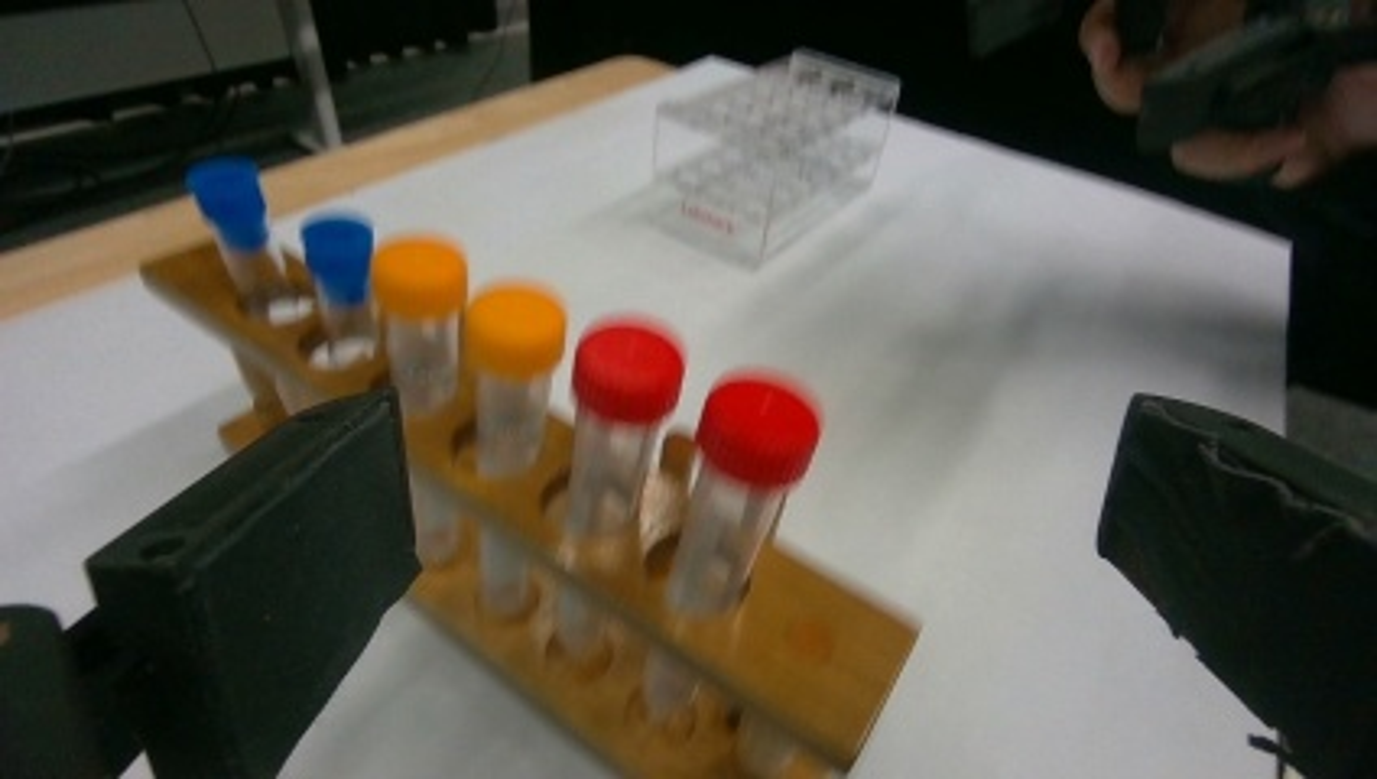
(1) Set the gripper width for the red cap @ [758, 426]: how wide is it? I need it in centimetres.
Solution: about 1.9 cm
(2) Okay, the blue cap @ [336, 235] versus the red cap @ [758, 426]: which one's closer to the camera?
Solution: the red cap
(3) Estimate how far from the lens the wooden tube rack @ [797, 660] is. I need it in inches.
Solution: about 5.4 in
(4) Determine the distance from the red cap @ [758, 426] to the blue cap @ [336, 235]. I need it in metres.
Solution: about 0.120 m
